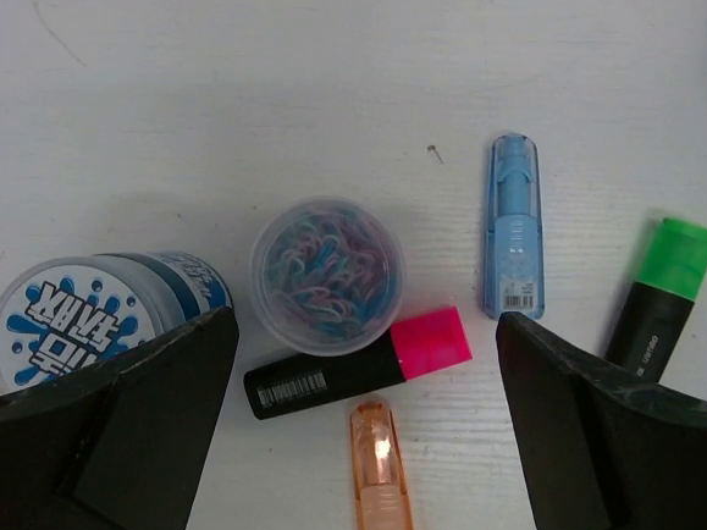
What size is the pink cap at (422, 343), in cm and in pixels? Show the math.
True size: about 3.1 cm
Opposite edges: (397, 352), (463, 331)
Apparent size = sqrt((463 - 397)^2 + (352 - 331)^2) = 69 px
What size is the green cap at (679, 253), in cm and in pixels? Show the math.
True size: about 3.1 cm
Opposite edges: (665, 290), (692, 224)
Apparent size = sqrt((692 - 665)^2 + (290 - 224)^2) = 71 px
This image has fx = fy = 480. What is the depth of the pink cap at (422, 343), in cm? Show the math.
Distance = focal length * true size / apparent size = 480 * 3.1 / 69 = 21.6 cm
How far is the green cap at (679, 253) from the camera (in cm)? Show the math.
Distance = focal length * true size / apparent size = 480 * 3.1 / 71 = 21.0 cm
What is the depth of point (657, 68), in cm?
22.0
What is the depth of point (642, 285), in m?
0.212
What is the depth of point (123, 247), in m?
0.233
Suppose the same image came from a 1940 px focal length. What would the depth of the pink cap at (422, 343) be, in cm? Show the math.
Distance = focal length * true size / apparent size = 1940 * 3.1 / 69 = 87.2 cm
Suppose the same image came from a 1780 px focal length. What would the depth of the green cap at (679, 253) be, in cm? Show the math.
Distance = focal length * true size / apparent size = 1780 * 3.1 / 71 = 77.7 cm
